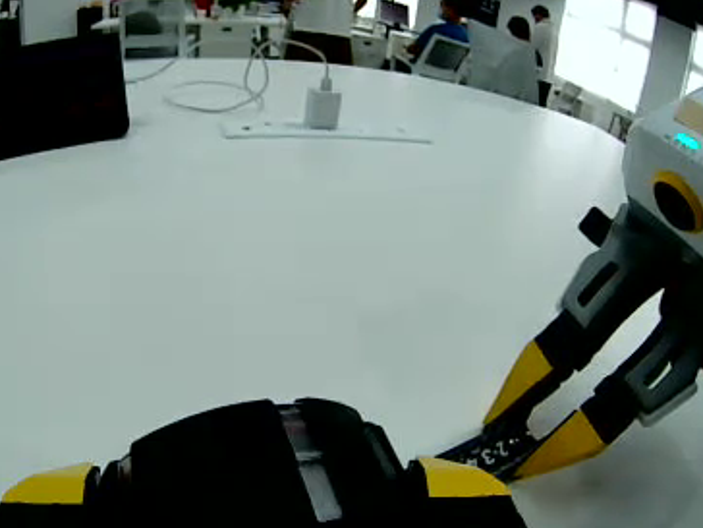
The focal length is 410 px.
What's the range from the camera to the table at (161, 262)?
9.5 in.
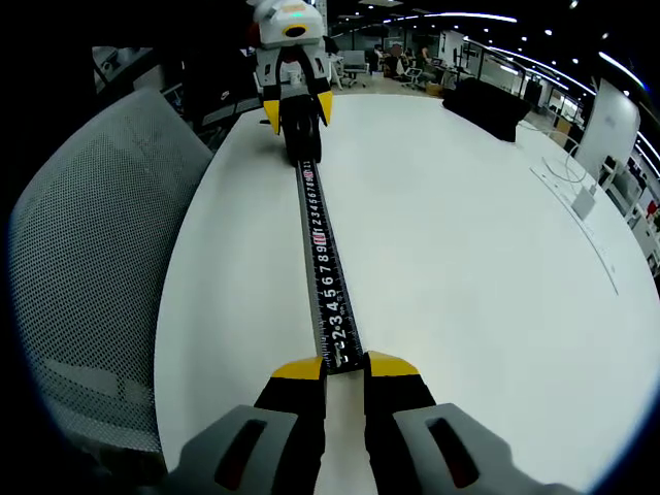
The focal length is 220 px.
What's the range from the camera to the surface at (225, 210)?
8.8 in.
